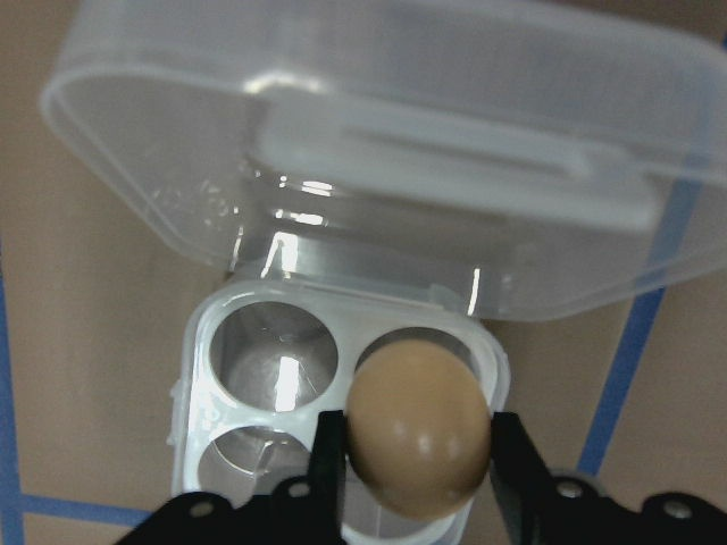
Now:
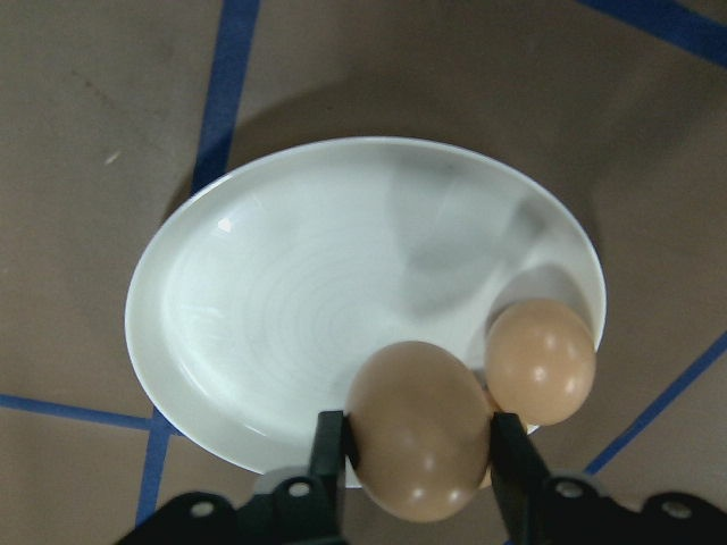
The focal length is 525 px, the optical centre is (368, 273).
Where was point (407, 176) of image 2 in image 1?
out of view
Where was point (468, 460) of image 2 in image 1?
moved
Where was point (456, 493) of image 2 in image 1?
moved
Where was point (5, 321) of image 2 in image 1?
out of view
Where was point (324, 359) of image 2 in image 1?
out of view
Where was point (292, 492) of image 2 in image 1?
on the gripper
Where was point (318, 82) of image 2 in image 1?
out of view
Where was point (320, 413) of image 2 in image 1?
on the gripper
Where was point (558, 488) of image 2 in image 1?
on the gripper
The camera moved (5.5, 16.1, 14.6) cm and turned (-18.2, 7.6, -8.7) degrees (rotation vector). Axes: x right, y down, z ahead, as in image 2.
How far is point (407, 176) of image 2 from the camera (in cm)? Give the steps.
Same point in image 1: out of view, so can't triangulate
Depth by eye ≈ 17.5 cm
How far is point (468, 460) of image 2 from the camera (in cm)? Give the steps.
Same point in image 1: it moved, so can't triangulate
Depth by eye ≈ 13.6 cm
